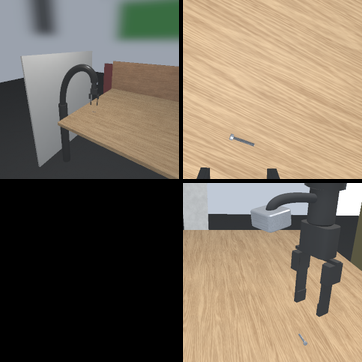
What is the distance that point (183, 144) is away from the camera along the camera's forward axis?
23.2cm

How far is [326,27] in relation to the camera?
241 mm

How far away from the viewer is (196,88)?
0.739ft

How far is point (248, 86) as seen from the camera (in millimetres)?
236

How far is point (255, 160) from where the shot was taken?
0.25 metres

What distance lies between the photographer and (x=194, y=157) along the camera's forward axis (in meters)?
0.24

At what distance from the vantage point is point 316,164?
0.867ft
